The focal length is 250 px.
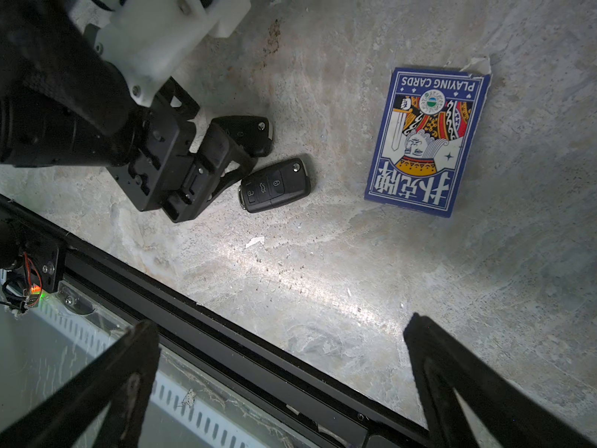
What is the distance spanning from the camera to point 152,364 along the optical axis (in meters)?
0.09

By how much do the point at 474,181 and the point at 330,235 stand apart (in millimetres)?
115

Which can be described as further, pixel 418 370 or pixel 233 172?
pixel 233 172

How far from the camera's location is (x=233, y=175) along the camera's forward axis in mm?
233

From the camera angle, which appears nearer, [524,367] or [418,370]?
[418,370]

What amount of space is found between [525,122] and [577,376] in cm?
16.8

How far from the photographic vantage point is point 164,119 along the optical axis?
164 millimetres

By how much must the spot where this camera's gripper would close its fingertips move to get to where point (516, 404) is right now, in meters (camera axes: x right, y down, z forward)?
(0.056, -0.011, -0.033)

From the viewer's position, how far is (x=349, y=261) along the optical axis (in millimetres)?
223

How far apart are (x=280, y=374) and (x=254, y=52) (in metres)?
0.29

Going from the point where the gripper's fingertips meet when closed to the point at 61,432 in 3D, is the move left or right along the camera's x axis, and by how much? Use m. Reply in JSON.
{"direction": "left", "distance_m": 0.043}

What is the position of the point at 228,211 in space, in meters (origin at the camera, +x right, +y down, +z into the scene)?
(-0.072, -0.012, 0.254)

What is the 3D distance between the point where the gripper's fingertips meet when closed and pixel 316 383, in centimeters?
15.9

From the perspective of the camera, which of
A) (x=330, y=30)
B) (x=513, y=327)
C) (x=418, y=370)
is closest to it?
(x=418, y=370)

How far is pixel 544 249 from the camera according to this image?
19.1 cm

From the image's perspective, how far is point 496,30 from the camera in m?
0.20

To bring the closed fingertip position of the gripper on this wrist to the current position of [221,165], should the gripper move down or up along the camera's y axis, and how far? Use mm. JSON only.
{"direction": "up", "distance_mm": 92}

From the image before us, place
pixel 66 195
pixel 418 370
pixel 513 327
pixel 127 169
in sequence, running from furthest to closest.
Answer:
1. pixel 66 195
2. pixel 513 327
3. pixel 127 169
4. pixel 418 370

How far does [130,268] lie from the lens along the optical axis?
0.29 meters

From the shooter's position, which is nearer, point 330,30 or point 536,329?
point 536,329

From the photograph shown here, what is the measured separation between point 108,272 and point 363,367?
0.31 meters

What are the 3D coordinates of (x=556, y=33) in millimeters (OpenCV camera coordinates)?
(182, -126, 190)

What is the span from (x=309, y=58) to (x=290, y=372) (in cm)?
27.3

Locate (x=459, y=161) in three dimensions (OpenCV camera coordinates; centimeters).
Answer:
(11.4, -4.2, 18.8)

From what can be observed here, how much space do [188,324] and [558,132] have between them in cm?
35.1

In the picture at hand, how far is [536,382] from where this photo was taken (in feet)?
0.62

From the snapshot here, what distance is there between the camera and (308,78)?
0.766 ft
